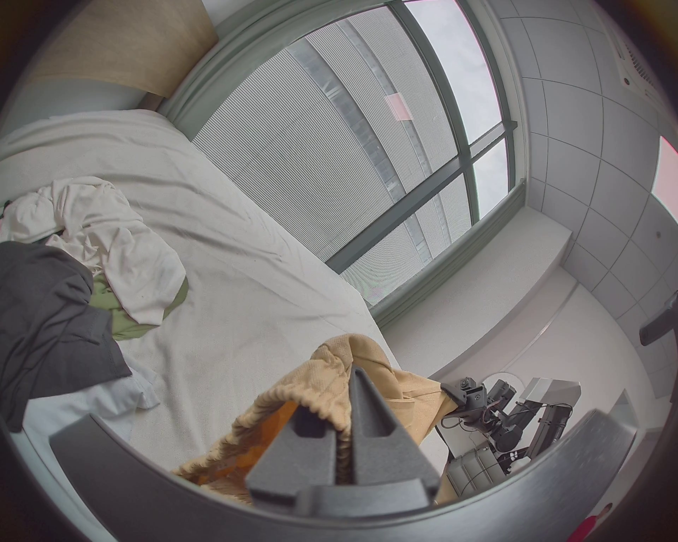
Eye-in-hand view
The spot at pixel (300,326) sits 53 cm from the camera.
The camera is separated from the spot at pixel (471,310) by 168 cm.
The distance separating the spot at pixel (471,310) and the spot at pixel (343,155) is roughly 193 cm.
